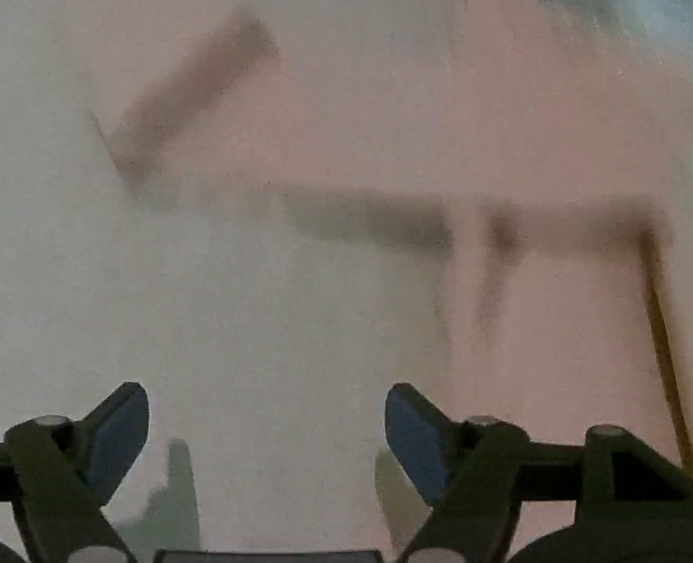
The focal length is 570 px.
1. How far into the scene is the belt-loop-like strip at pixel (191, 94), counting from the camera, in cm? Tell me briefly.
The distance from the camera to the belt-loop-like strip at pixel (191, 94) is 24.0 cm.
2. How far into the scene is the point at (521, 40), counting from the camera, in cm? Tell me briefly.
The distance from the camera to the point at (521, 40) is 32.7 cm.
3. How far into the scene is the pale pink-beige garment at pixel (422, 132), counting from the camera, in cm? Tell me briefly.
The distance from the camera to the pale pink-beige garment at pixel (422, 132) is 26.9 cm.
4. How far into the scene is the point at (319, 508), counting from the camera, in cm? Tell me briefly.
The distance from the camera to the point at (319, 508) is 18.8 cm.
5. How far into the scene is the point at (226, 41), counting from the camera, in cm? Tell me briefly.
The distance from the camera to the point at (226, 41) is 25.9 cm.
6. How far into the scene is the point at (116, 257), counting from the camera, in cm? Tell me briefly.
The distance from the camera to the point at (116, 257) is 20.1 cm.
